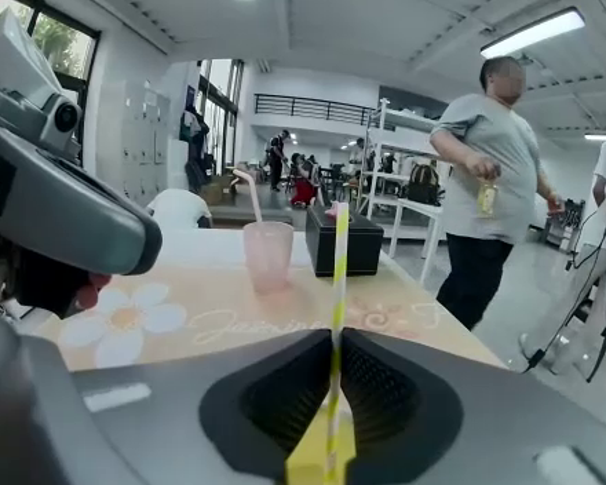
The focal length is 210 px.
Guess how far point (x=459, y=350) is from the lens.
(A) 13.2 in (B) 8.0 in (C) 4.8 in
(B)
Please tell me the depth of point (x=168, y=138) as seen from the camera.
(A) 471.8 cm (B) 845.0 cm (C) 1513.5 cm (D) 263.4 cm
(D)
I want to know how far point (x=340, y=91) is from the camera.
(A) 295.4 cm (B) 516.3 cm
(B)
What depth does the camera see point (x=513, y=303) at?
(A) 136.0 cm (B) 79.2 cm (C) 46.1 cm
(A)
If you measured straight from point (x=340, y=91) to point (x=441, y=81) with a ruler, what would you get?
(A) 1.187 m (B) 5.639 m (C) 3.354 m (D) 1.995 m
(C)
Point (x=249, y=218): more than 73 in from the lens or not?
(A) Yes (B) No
(A)
